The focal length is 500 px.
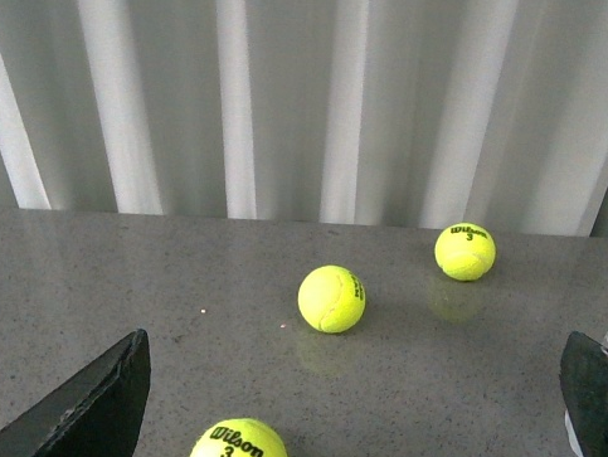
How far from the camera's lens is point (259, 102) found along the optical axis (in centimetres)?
61.7

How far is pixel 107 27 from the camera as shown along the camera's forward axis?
567mm

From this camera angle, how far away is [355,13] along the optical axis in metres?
0.564

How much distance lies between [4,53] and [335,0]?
0.383m

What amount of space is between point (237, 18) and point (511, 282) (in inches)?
17.53

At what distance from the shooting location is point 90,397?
77 millimetres

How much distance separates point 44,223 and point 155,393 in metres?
0.357

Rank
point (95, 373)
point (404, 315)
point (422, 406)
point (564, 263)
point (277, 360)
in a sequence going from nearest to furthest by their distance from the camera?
point (95, 373)
point (422, 406)
point (277, 360)
point (404, 315)
point (564, 263)

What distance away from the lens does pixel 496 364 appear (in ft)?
1.577

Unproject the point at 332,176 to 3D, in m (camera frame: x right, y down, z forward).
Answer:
(0.039, -0.070, 0.687)

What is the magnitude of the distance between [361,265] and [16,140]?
468 mm

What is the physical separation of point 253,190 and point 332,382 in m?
0.314

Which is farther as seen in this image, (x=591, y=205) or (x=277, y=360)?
(x=591, y=205)

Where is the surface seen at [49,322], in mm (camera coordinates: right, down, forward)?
(-255, 95, 499)

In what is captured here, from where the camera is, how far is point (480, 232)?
1.936 ft

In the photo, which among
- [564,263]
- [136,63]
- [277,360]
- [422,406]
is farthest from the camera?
[564,263]

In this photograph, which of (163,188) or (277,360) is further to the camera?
(163,188)

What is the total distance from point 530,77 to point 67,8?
0.555 metres

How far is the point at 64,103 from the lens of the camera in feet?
2.145

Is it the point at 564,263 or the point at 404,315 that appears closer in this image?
the point at 404,315

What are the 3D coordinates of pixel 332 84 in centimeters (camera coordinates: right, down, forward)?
(3.6, -17.5, 62.1)

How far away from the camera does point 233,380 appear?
1.462ft

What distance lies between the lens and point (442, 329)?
20.64 inches
